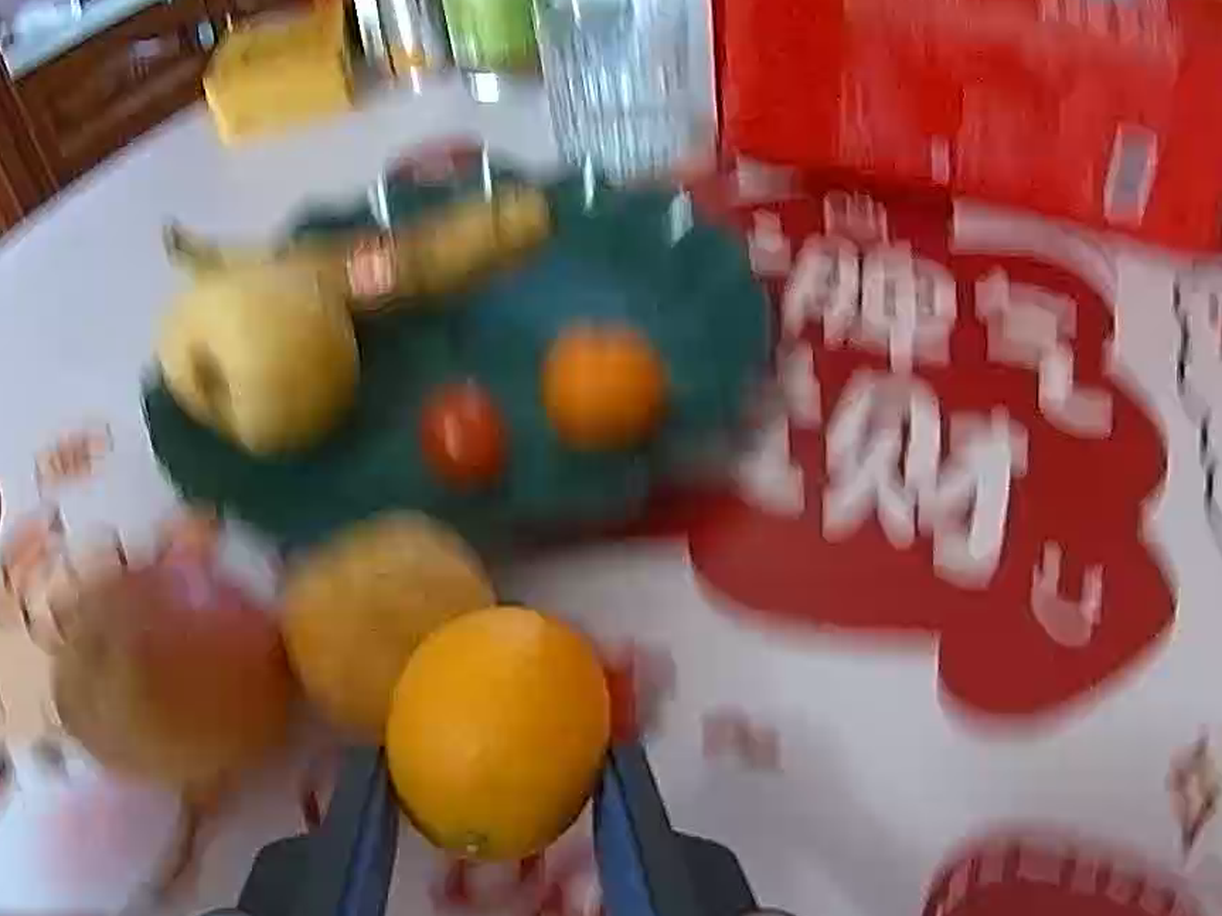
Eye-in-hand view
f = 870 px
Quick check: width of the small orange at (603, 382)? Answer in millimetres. roughly 41 millimetres
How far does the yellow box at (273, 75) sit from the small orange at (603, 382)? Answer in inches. roughly 16.4 inches
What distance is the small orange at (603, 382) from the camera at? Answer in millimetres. roughly 267 millimetres
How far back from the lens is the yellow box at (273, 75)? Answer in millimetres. roughly 522 millimetres
